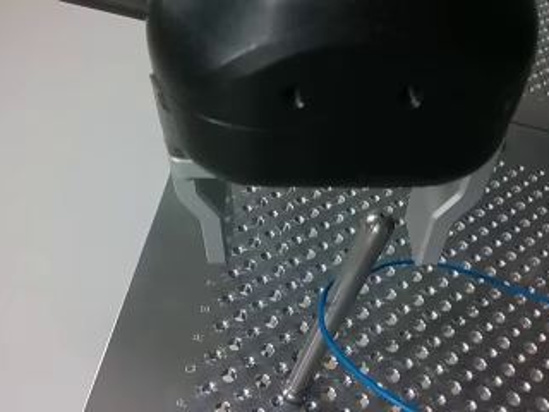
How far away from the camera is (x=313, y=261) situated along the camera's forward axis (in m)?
0.37

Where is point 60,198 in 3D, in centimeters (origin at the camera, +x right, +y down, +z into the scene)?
(-14.8, -0.5, 36.6)

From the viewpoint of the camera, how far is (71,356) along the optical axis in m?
0.29

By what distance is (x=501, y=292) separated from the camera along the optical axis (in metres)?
0.38

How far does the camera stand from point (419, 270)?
379mm

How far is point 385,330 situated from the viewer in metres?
0.34

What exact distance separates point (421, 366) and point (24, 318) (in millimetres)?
241

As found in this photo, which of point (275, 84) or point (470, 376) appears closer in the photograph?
point (275, 84)

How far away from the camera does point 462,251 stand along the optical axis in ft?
1.31

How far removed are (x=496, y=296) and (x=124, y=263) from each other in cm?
26.7

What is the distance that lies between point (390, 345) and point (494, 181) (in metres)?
0.21

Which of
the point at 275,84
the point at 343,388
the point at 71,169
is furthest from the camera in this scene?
the point at 71,169

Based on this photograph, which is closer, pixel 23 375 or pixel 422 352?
pixel 23 375

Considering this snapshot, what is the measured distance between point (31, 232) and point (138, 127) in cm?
12.9

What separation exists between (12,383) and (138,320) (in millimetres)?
72

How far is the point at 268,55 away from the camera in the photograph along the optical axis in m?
0.07

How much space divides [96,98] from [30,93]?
51 mm

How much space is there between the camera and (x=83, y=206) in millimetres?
365

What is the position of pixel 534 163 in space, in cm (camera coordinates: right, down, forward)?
(24.5, -4.0, 49.0)

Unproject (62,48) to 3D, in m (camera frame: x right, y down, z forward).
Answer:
(-0.189, -0.140, 0.476)

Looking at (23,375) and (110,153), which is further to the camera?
(110,153)

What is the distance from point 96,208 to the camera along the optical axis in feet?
1.20

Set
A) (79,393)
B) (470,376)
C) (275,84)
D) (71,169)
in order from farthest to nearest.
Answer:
1. (71,169)
2. (470,376)
3. (79,393)
4. (275,84)
